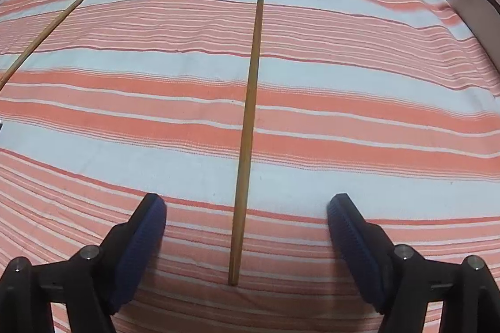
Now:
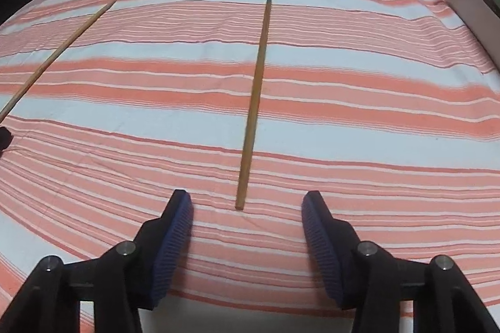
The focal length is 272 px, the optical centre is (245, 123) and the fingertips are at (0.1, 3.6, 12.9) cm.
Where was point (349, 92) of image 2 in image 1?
[356, 125]
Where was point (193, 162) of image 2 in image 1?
[173, 222]
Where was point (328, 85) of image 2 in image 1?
[331, 114]
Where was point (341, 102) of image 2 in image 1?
[348, 138]
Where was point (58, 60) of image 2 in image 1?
[21, 69]
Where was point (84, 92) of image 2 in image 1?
[47, 114]
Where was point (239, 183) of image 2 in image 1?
[231, 250]
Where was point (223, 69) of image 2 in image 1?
[207, 88]
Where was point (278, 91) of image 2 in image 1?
[274, 122]
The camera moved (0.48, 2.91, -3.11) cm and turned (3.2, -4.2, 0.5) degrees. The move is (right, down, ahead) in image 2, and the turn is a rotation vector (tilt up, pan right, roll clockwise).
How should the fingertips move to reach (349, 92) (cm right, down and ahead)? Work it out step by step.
Match in image 1: (356, 125)
Lens distortion: small
Corrected for the turn = (356, 125) rotated by (-3.2, 4.2, -0.5) degrees = (380, 139)
Parallax in y = 139 - 92 = 47 px
Pixels from centre = 139 - 123 = 16 px
Depth = (focal length * move down - pixels from centre * move ahead) / parallax = (272 * 2.91 - 16 * (-3.11)) / 47 = (791.52 - (-49.76)) / 47 = 841.28 / 47 = 17.9 cm
Right of the camera ~ 7.3 cm
Down from the camera ~ -2.1 cm
From the fingertips = (right, down, depth) - fingertips = (7.3, -2.1, 17.9) - (0.1, 3.6, 12.9) = (7.2, -5.7, 5.0) cm
Between the fingers? no
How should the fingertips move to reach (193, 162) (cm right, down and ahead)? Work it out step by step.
Match in image 1: (173, 222)
Lens distortion: small
Corrected for the turn = (173, 222) rotated by (-3.2, 4.2, -0.5) degrees = (194, 238)
Parallax in y = 238 - 162 = 76 px
Pixels from centre = 238 - 123 = 115 px
Depth = (focal length * move down - pixels from centre * move ahead) / parallax = (272 * 2.91 - 115 * (-3.11)) / 76 = (791.52 - (-357.65)) / 76 = 1149.17 / 76 = 15.1 cm
Right of the camera = (x - centre x) * depth / focal length = (193 - 245) * 15.1 / 272 = -2.9 cm
Down from the camera = (y - centre y) * depth / focal length = (162 - 123) * 15.1 / 272 = 2.2 cm
From the fingertips = (right, down, depth) - fingertips = (-2.9, 2.2, 15.1) - (0.1, 3.6, 12.9) = (-3.0, -1.4, 2.2) cm
Between the fingers? no
